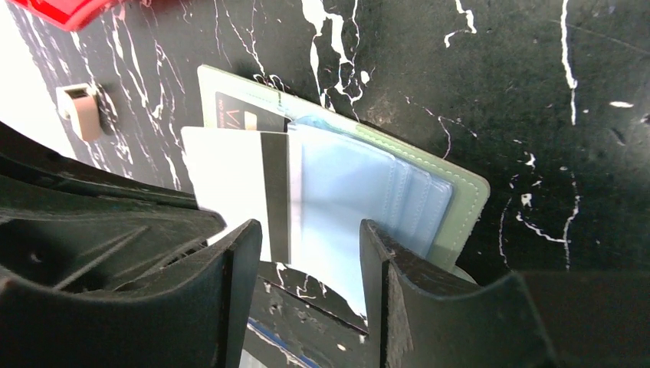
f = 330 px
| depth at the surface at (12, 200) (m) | 0.128 |
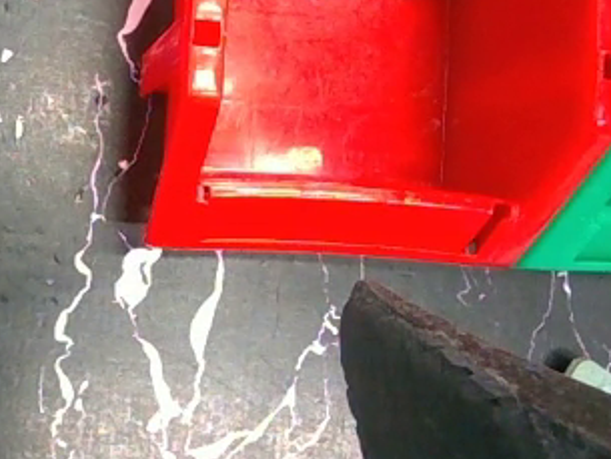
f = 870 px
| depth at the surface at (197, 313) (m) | 0.296 |
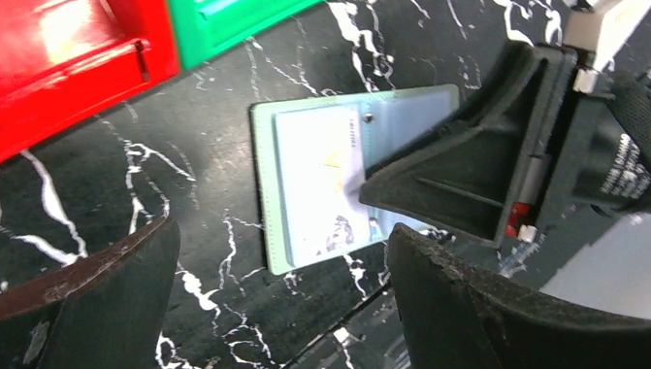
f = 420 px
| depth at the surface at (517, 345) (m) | 0.069 |
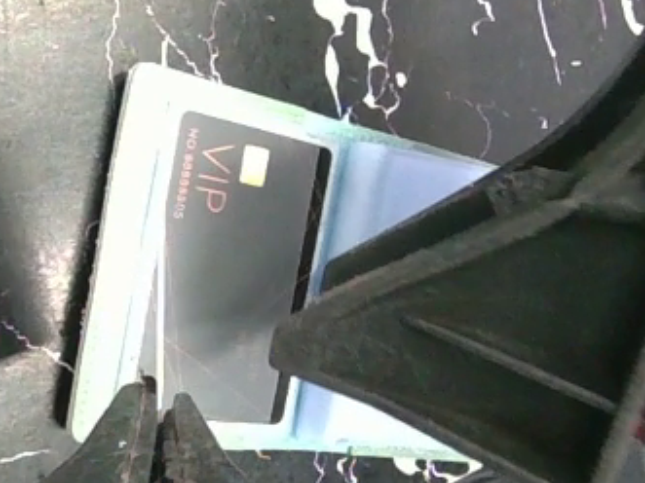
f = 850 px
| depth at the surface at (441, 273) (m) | 0.194 |
